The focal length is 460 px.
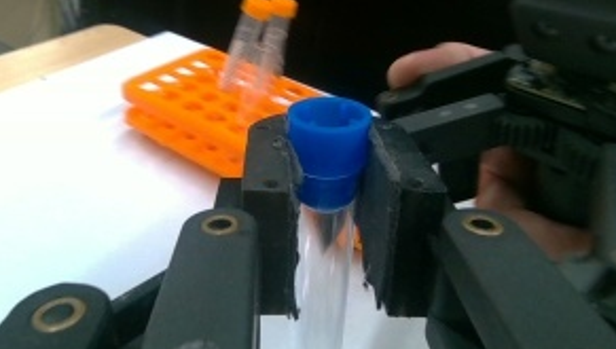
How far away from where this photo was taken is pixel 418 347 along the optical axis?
28.5cm

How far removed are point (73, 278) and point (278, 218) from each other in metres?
0.24

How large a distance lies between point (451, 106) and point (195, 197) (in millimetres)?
220

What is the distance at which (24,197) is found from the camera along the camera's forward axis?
0.998 feet

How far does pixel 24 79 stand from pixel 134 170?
21.1cm

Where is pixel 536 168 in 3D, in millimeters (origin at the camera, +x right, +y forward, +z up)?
(95, 199, 3)

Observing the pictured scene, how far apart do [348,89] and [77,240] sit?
37.25 inches

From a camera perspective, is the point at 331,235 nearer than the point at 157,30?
Yes

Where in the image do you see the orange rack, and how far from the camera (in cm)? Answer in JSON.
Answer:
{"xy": [187, 106], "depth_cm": 35.9}

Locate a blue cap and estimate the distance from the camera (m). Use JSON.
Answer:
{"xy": [329, 149], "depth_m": 0.097}

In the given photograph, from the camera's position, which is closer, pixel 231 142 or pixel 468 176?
pixel 468 176

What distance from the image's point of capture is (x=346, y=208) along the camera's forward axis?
10.6 cm

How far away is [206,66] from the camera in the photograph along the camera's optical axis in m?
0.42

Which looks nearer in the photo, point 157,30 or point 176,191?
point 176,191

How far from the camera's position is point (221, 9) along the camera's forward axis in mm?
1247

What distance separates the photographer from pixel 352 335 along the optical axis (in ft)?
0.92

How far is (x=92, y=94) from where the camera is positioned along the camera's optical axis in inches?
16.69

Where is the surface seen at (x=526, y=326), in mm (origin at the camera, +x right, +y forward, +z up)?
(25, 55, -17)

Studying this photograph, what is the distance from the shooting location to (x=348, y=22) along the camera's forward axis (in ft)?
3.56

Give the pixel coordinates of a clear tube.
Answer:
(320, 297)
